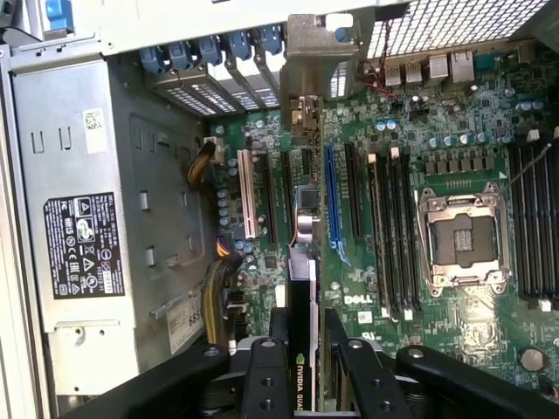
### Does the surface at (x=182, y=389) fall at a range of less than 7 inches from the camera?
Yes.

### So how far away from us is the surface at (x=380, y=311) in this picture? Answer in a sentence.
As far as I can tell, the surface at (x=380, y=311) is 13.0 inches from the camera.

### Roughly how far is the surface at (x=380, y=311) from the surface at (x=207, y=99) in the actual scene? Answer in a sentence.
The 3D distance between the surface at (x=380, y=311) and the surface at (x=207, y=99) comes to 9.8 inches.

### How much farther from the viewer is the surface at (x=153, y=246) than the surface at (x=527, y=402)? Answer in a sentence.
In this image, the surface at (x=153, y=246) is behind the surface at (x=527, y=402) by roughly 6.2 inches.

